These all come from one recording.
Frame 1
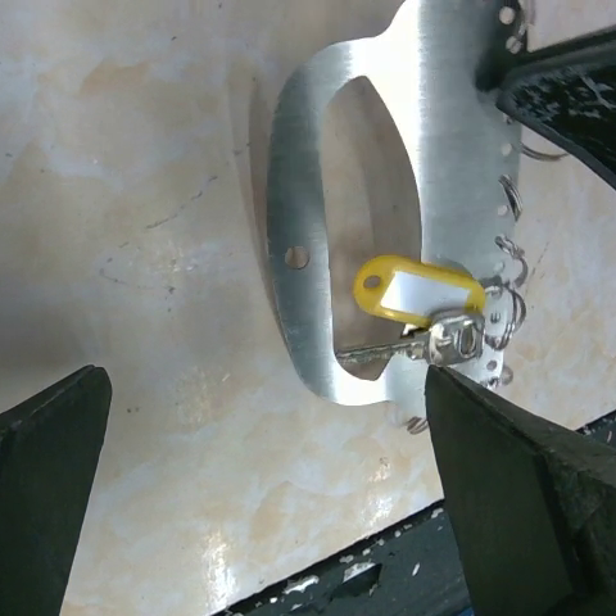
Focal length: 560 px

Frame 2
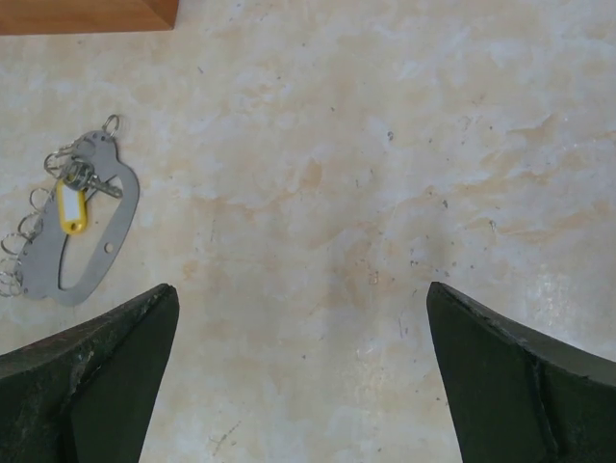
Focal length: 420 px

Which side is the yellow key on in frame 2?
left
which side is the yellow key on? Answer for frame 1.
right
